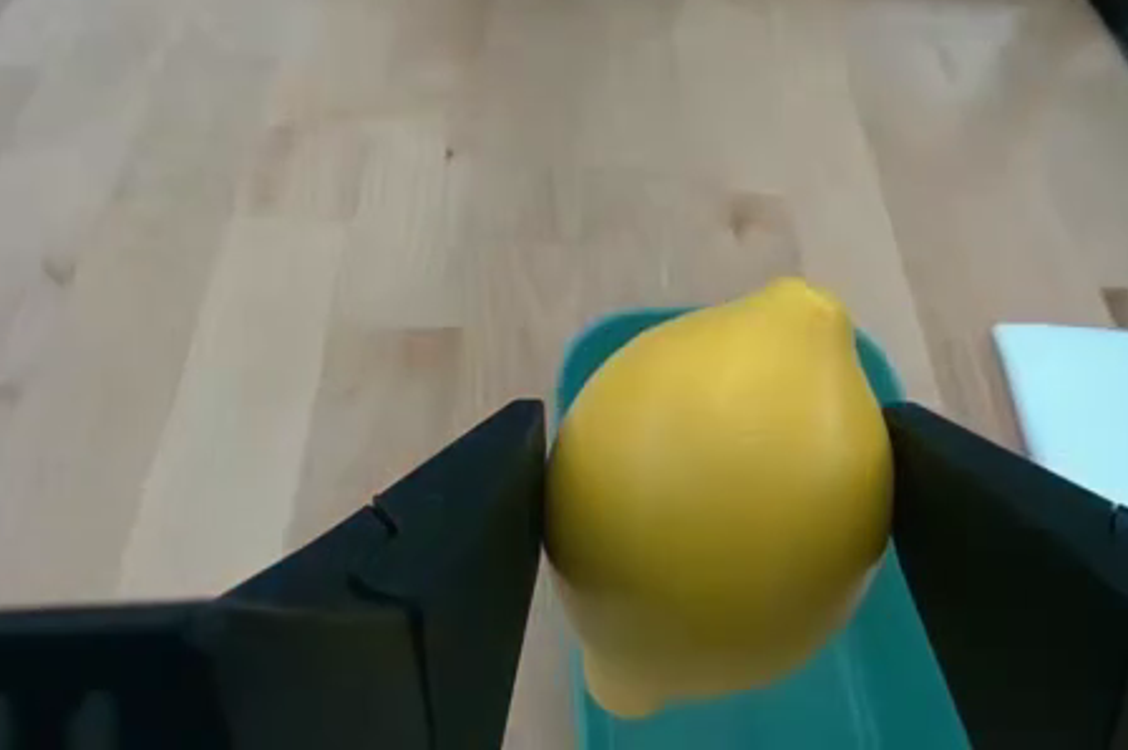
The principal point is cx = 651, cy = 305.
What translation vector, in cm, points from the camera to the teal tupperware? Axes: x right, y down, z forward.
(6.4, 11.8, 24.3)
Output the position of the yellow lemon relative to the camera: x, y, z in cm, axes x right, y down, z forward.
(0.7, 1.6, 8.2)
